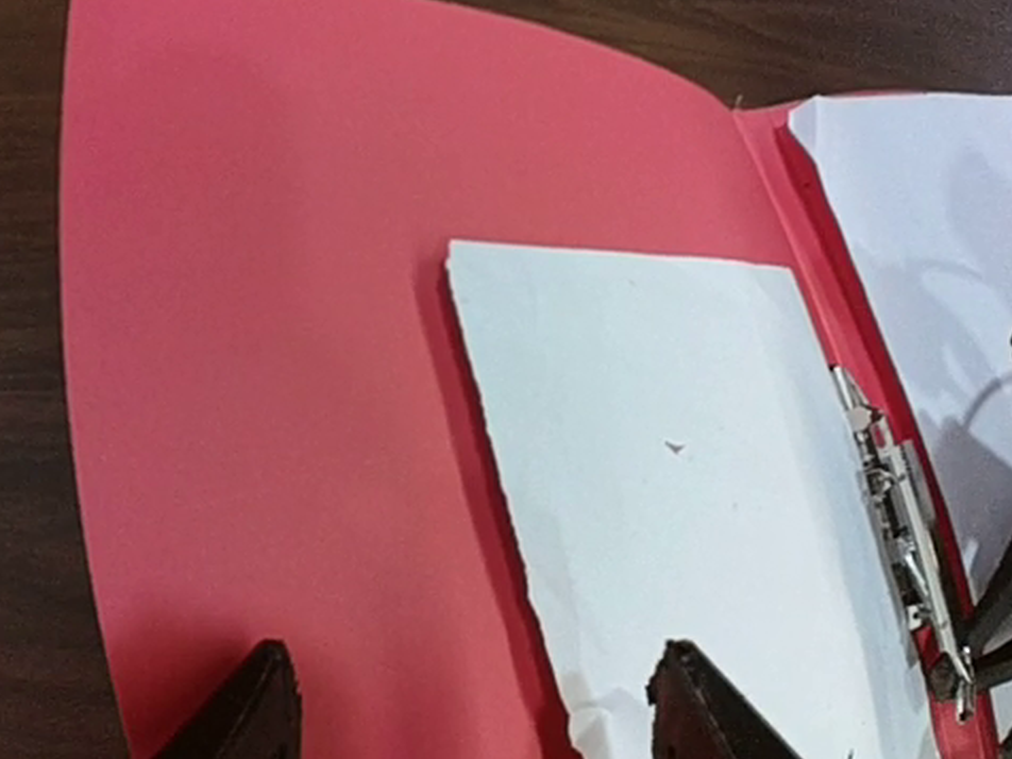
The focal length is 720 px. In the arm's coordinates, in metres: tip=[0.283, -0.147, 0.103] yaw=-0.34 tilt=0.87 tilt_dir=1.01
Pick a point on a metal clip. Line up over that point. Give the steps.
Metal clip: pixel (898, 492)
Spot straight below the gripper: (391, 643)
Gap right in the image ≈ 0.154 m
Gap up in the image ≈ 0.035 m
Image right, in the arm's axes = (cos(yaw), sin(yaw)) = (cos(-0.34), sin(-0.34)) = (0.943, -0.333)
Image up, in the arm's axes = (-sin(yaw), cos(yaw)) = (0.333, 0.943)
Move = gap right * image right + gap up * image up = 0.154 * (0.943, -0.333) + 0.035 * (0.333, 0.943) = (0.157, -0.018) m
Target = tip + move = (0.283, -0.147) + (0.157, -0.018) = (0.440, -0.165) m
Length of the move = sqrt(0.157^2 + (-0.018)^2) = 0.158 m
Lined up before the move (within 0.02 m)? 0.158 >= 0.02, so no
